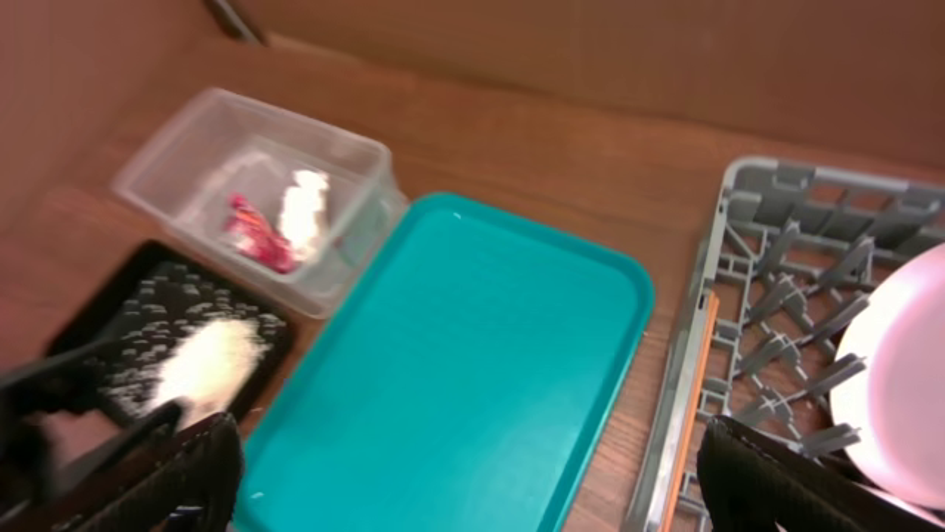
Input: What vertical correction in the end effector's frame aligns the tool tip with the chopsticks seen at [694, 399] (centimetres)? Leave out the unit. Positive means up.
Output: -17.1
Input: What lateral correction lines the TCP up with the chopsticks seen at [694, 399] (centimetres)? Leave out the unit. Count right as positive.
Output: 16.9
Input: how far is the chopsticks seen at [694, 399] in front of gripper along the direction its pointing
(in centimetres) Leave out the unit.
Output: 21.4
